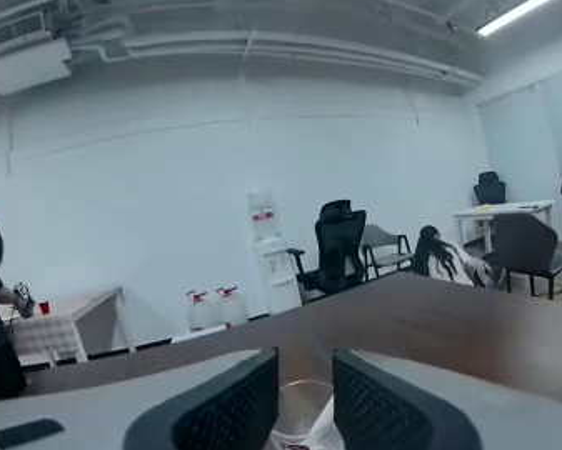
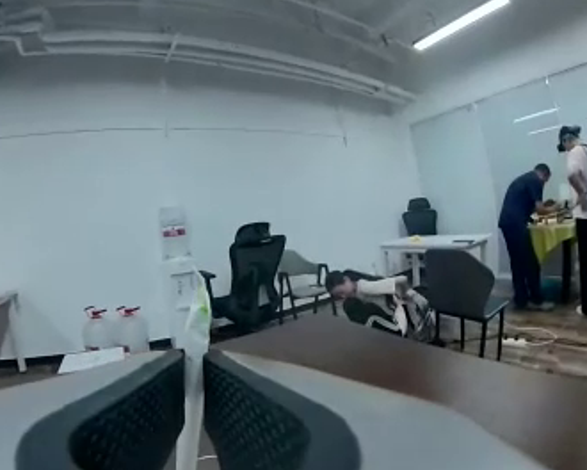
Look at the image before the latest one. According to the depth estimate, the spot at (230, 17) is 2.48m from the camera.
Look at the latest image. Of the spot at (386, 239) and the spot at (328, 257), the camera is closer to the spot at (328, 257).
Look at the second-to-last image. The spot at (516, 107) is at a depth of 2.88m.
